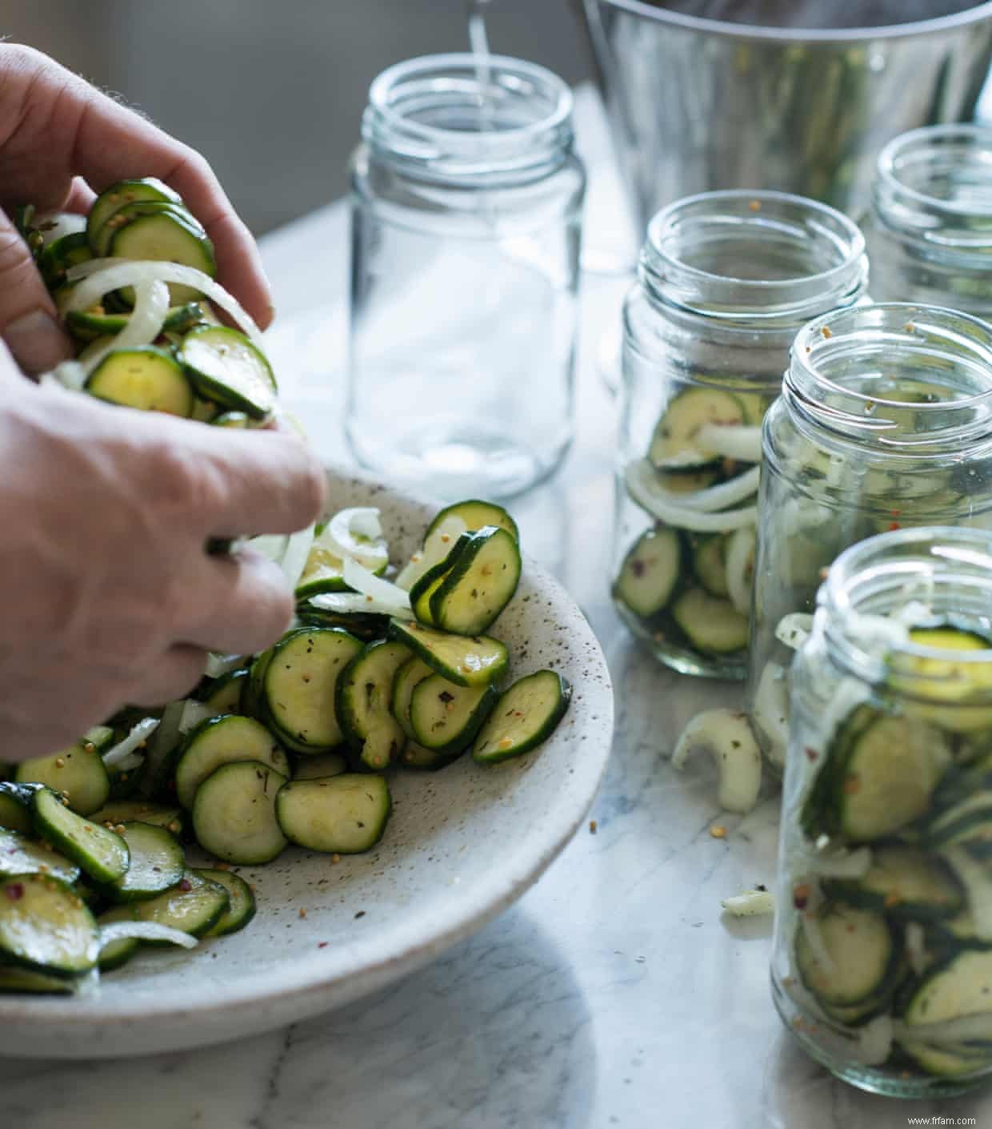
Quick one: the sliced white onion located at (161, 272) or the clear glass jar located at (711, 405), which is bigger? the clear glass jar
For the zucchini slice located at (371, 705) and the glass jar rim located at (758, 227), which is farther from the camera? the glass jar rim
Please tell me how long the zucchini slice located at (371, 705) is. around 3.6 cm
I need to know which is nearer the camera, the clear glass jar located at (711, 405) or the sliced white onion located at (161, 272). the sliced white onion
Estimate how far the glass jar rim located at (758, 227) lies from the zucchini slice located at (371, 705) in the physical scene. around 23.2 cm
